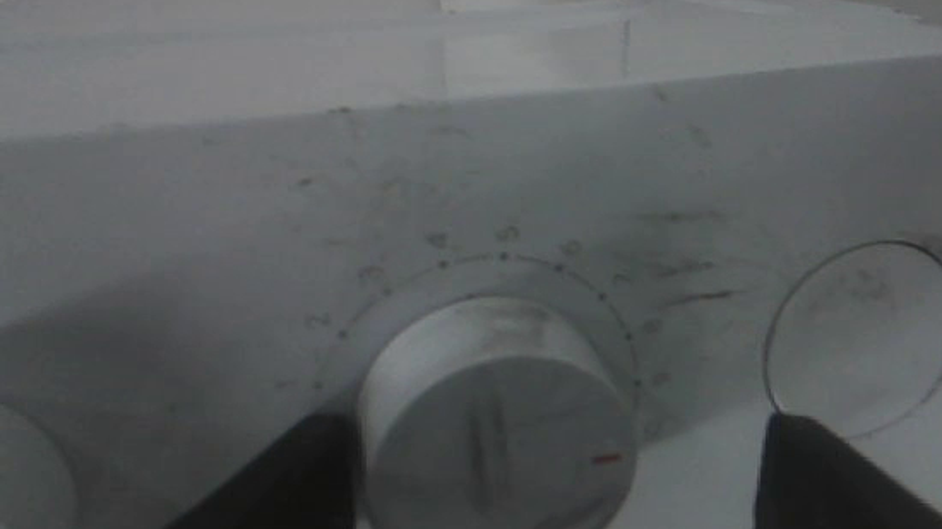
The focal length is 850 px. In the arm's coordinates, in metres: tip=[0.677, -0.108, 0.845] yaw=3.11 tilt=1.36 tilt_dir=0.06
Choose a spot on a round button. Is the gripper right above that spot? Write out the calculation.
Round button: pixel (857, 334)
Where the gripper would land: (549, 482)
Error right in the picture ≈ -0.012 m, ignoring height (the point only appears right of the landing spot because of the viewpoint)
Error up in the picture ≈ 0.011 m
Picture right, in the arm's axes = (cos(yaw), sin(yaw)) = (cos(3.11), sin(3.11)) = (-1.000, 0.032)
Picture up, in the arm's axes = (-sin(yaw), cos(yaw)) = (-0.032, -1.000)
Move = error right · picture right + error up · picture up = -0.012 · (-1.000, 0.032) + 0.011 · (-0.032, -1.000) = (0.012, -0.011) m
New position = tip + move = (0.677, -0.108) + (0.012, -0.011) = (0.689, -0.119) m
Distance to move = √(0.012² + (-0.011)²) = 0.016 m
Lined up (within 0.02 m)? 0.016 < 0.02, so yes
